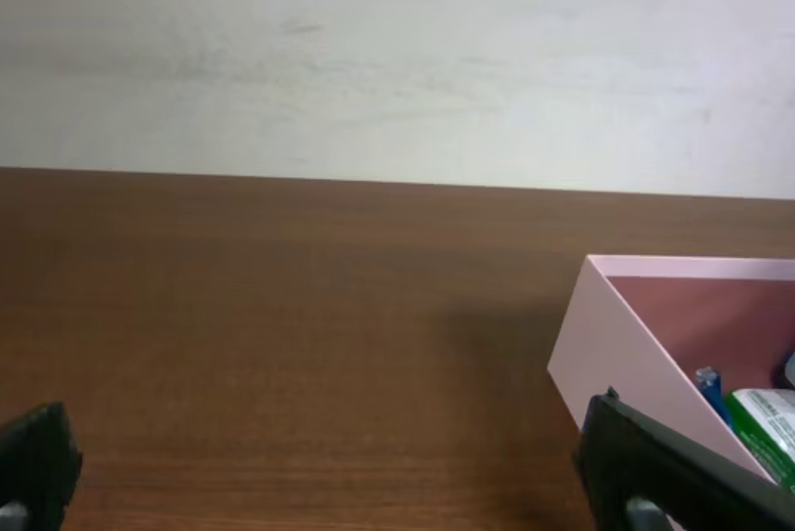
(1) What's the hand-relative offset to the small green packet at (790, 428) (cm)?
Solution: 25.0 centimetres to the right; 14.3 centimetres down; 13.8 centimetres forward
